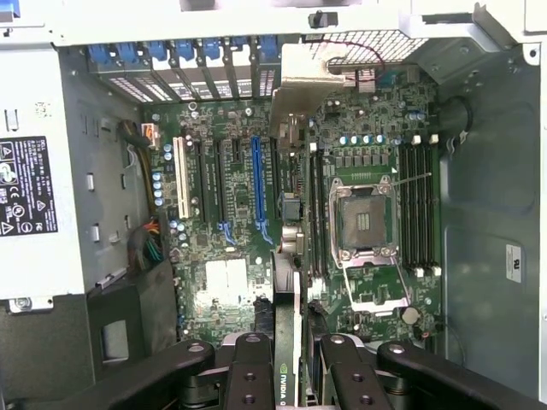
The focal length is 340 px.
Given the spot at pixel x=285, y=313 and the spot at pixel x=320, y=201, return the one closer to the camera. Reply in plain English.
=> The spot at pixel x=285, y=313 is closer to the camera.
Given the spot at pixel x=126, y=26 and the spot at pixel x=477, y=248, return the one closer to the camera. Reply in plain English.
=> The spot at pixel x=126, y=26 is closer to the camera.
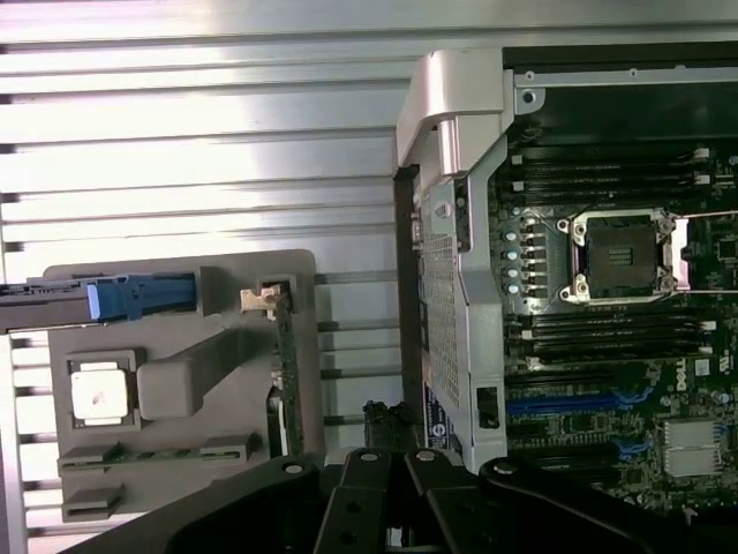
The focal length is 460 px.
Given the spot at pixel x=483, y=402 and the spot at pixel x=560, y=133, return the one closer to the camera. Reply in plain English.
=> The spot at pixel x=483, y=402 is closer to the camera.
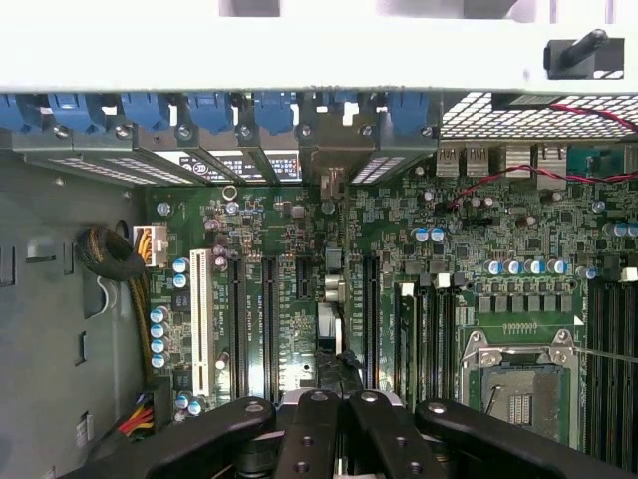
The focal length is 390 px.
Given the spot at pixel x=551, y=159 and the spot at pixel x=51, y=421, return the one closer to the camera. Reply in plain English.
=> The spot at pixel x=51, y=421 is closer to the camera.
